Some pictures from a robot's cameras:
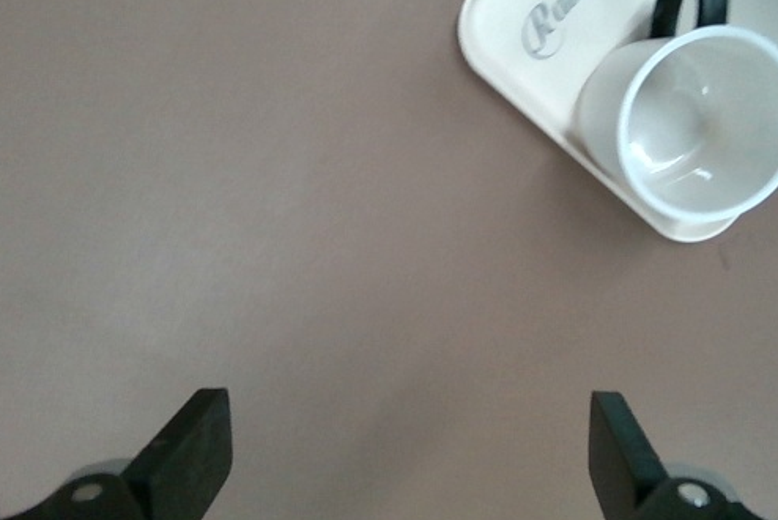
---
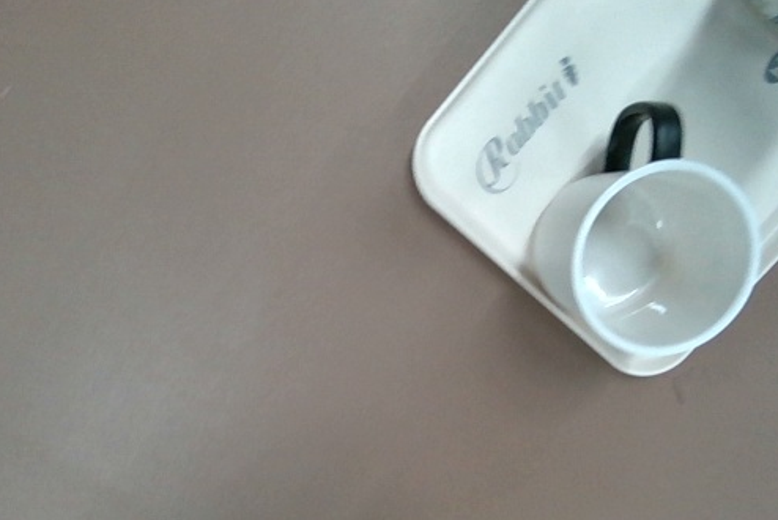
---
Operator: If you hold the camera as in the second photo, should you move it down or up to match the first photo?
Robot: down
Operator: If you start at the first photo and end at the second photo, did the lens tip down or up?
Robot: up
